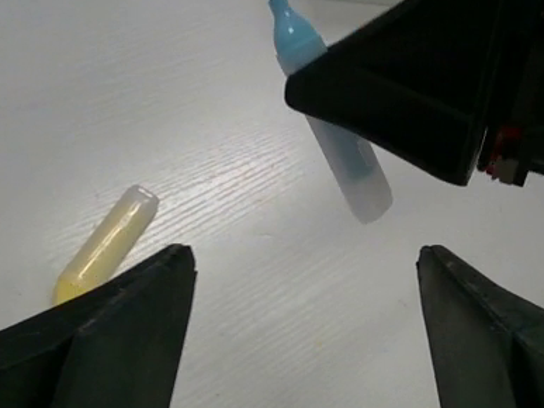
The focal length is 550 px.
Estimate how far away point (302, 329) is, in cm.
38.1
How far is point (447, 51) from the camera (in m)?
0.168
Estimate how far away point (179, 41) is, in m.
0.437
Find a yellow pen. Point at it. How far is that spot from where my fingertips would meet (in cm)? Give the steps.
Where the fingertips would meet: at (304, 255), depth ≈ 14.9 cm
Yellow pen: at (107, 245), depth ≈ 34.4 cm
Ahead = object depth - fingertip depth = 34.4 - 14.9 = 19.5 cm
Right of the fingertips ≈ -13.2 cm
Down from the fingertips ≈ 1.5 cm
Distance = √(ahead² + right² + down²) = √(19.5² + (-13.2)² + 1.5²) = 23.6 cm
